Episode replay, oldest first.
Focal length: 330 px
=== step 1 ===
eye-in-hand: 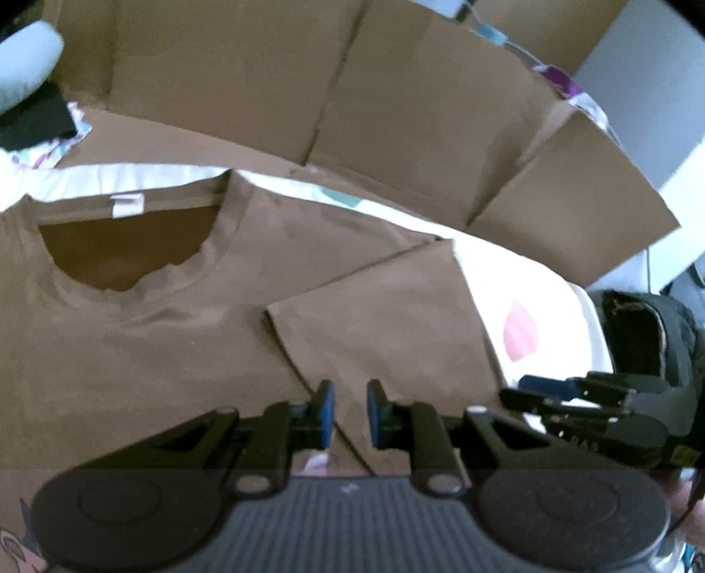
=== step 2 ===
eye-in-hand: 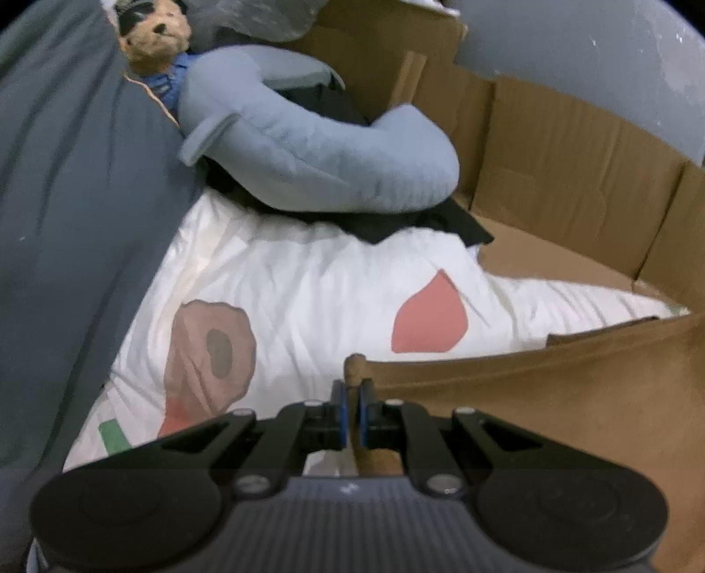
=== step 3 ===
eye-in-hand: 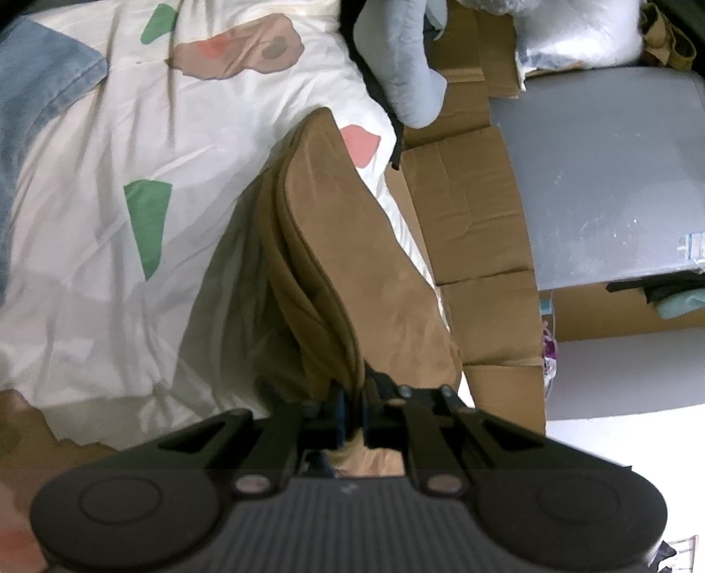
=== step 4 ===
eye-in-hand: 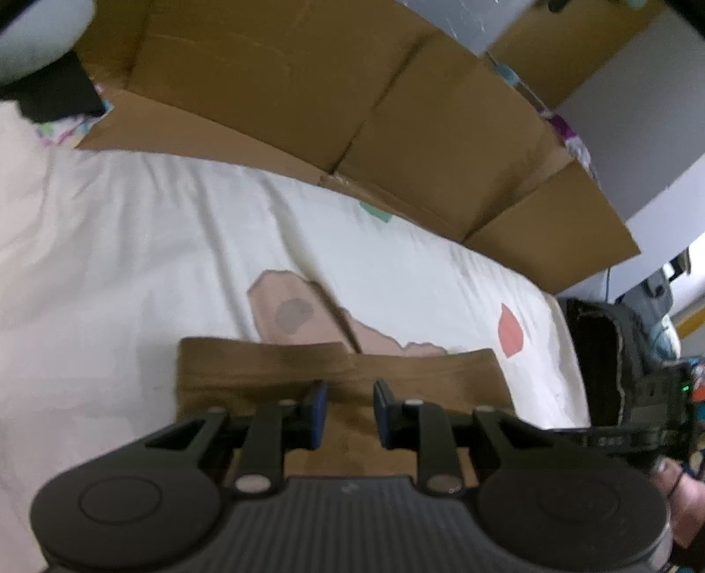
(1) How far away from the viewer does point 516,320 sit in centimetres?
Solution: 37.0 cm.
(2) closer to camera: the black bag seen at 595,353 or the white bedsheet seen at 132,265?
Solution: The white bedsheet.
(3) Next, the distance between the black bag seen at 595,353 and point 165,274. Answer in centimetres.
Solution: 52.8 cm.
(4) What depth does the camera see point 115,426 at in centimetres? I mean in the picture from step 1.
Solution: 13.1 cm.
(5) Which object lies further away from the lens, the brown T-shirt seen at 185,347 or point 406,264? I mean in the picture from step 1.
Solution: Point 406,264.
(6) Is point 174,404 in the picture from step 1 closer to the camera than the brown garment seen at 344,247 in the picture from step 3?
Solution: Yes.
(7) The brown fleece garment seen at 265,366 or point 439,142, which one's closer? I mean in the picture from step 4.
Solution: The brown fleece garment seen at 265,366.
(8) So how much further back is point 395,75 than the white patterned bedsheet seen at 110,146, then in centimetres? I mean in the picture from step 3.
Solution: 17.7 cm.
